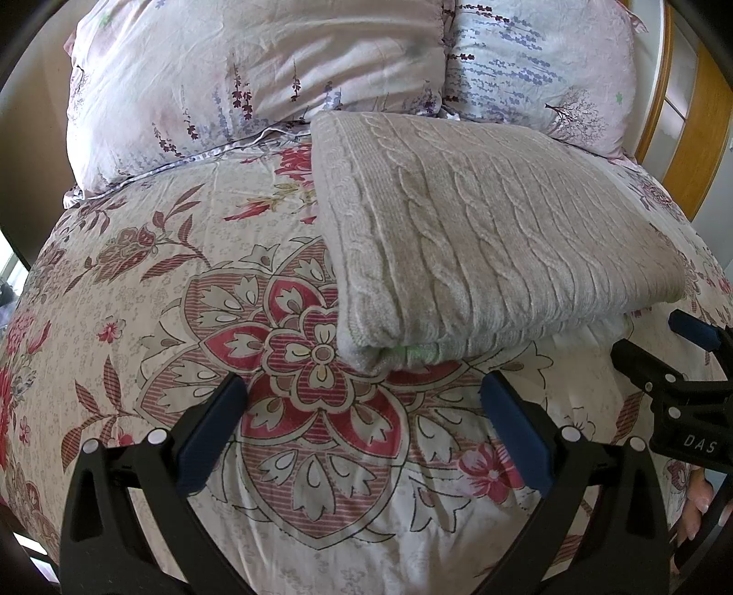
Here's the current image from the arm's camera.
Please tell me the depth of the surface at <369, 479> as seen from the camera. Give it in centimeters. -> ~9.0 cm
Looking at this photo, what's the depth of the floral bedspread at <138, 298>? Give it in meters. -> ~0.143 m
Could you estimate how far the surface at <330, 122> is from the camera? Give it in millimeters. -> ~161 mm
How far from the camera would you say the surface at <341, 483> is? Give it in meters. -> ~0.089 m
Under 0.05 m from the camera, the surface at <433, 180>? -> no
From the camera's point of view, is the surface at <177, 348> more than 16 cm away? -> no
